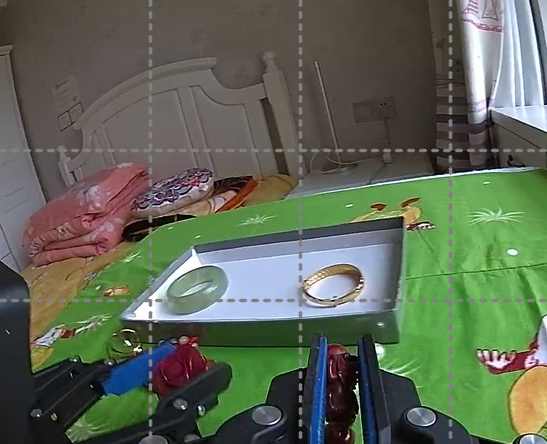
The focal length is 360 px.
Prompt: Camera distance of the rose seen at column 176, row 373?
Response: Approx. 0.19 m.

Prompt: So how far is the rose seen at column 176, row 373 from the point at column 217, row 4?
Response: Approx. 1.71 m.

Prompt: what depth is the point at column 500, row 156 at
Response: Approx. 0.86 m.

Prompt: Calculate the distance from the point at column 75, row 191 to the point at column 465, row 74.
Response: Approx. 1.71 m.

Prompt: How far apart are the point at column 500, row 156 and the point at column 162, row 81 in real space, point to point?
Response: Approx. 1.52 m.

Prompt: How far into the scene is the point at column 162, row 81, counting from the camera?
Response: Approx. 1.67 m.

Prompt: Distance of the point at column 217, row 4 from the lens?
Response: Approx. 1.48 m.

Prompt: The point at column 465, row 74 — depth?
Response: Approx. 0.83 m.

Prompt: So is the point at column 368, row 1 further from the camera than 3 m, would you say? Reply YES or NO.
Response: NO.

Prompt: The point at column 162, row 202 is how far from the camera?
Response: Approx. 1.36 m.

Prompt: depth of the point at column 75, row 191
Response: Approx. 1.63 m.

